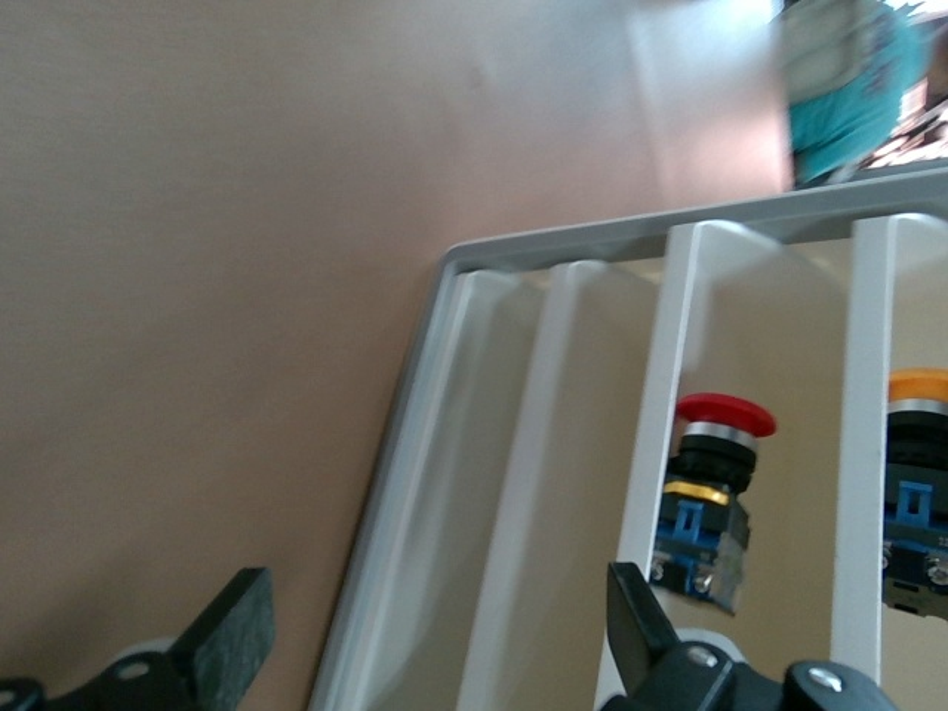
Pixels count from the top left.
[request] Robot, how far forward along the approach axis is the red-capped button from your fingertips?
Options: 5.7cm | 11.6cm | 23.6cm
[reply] 5.7cm
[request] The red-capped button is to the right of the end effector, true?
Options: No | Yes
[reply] Yes
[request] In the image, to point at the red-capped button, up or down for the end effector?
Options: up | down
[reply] up
